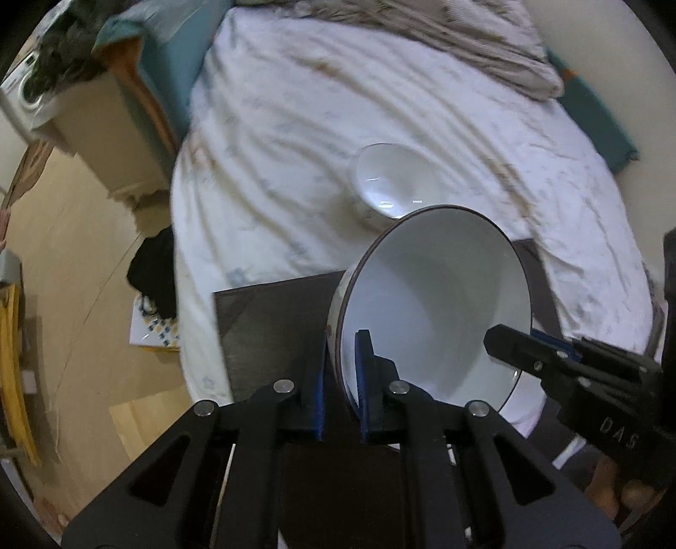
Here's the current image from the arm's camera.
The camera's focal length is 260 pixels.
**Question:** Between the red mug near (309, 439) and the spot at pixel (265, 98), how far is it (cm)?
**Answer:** This photo doesn't show any red mug.

